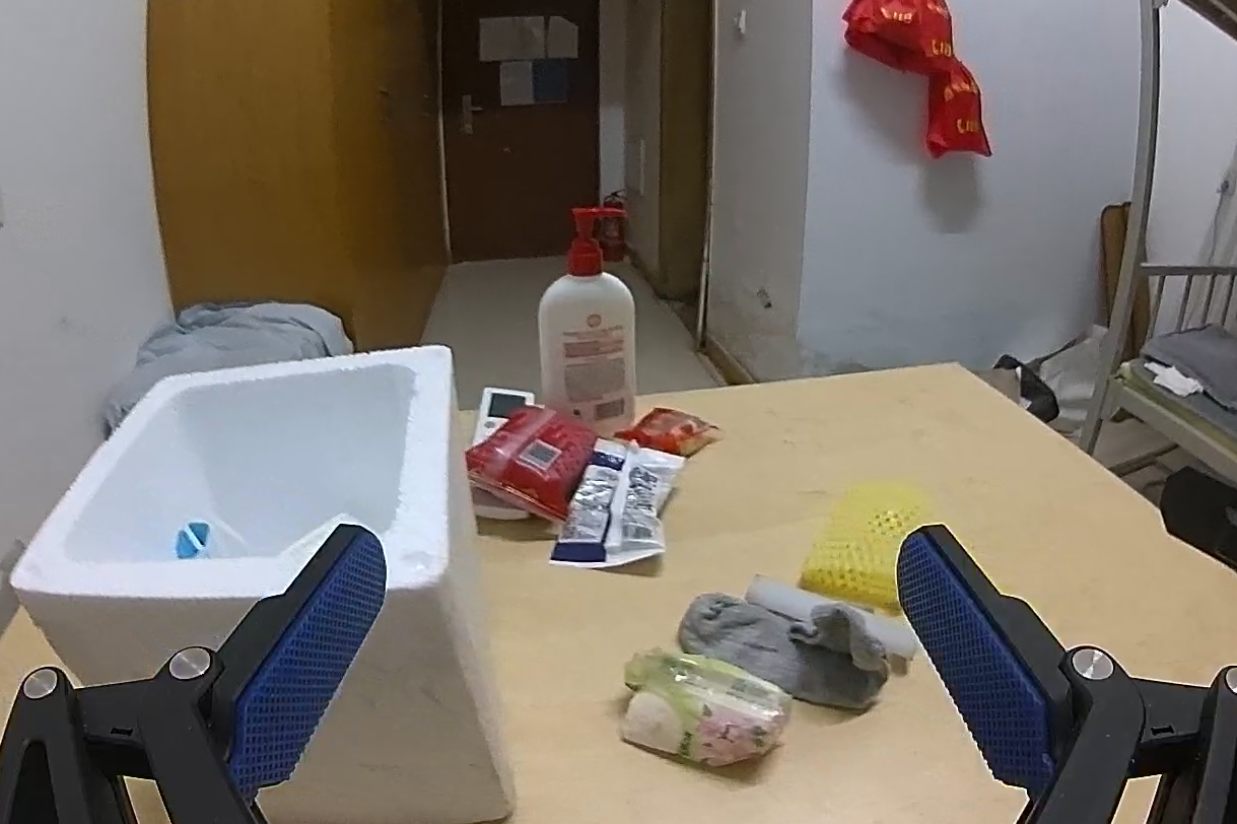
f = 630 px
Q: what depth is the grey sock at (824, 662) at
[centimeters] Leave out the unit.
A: 30.1
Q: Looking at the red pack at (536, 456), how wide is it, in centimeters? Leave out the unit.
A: 7.0
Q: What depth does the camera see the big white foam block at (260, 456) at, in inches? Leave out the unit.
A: 11.3
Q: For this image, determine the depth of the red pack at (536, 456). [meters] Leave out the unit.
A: 0.426
